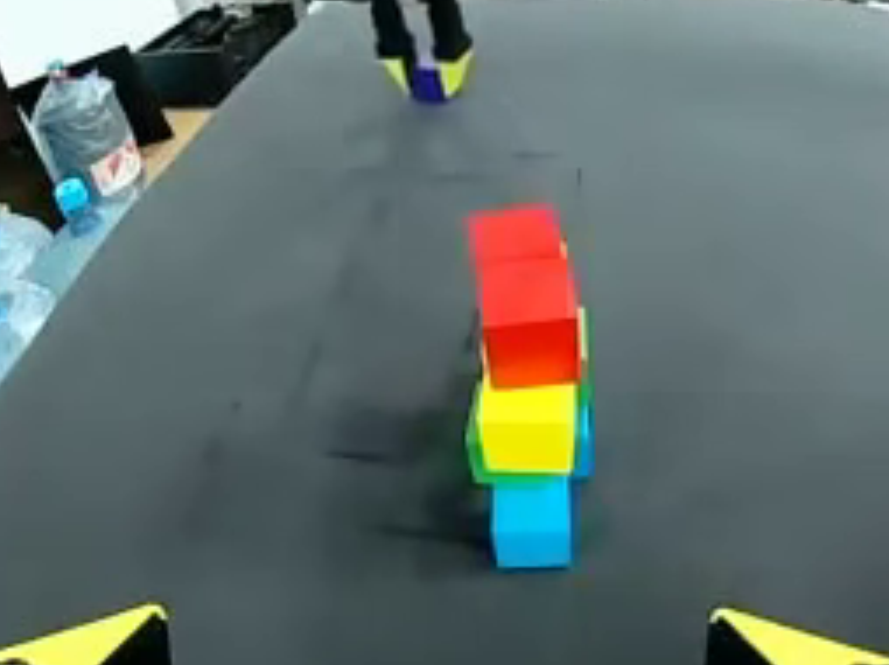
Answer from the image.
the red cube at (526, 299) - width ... 0.028 meters
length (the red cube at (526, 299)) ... 0.043 meters
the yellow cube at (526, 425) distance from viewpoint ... 0.240 meters
